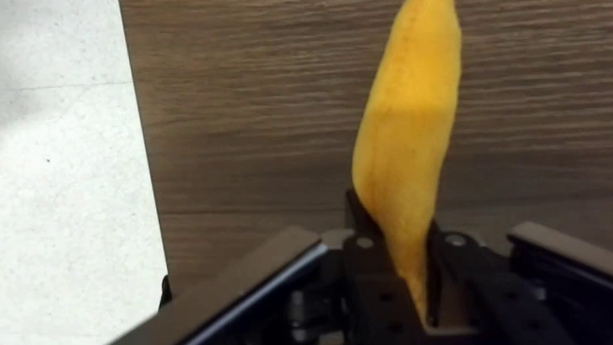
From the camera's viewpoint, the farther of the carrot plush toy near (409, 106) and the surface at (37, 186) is the surface at (37, 186).
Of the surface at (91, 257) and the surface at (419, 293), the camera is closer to the surface at (419, 293).
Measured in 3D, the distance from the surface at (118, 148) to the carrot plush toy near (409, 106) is 38.7 inches.
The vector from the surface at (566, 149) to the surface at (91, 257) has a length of 44.4 inches.
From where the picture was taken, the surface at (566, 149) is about 8.0 inches away.
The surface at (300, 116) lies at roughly 8.5 inches from the camera.
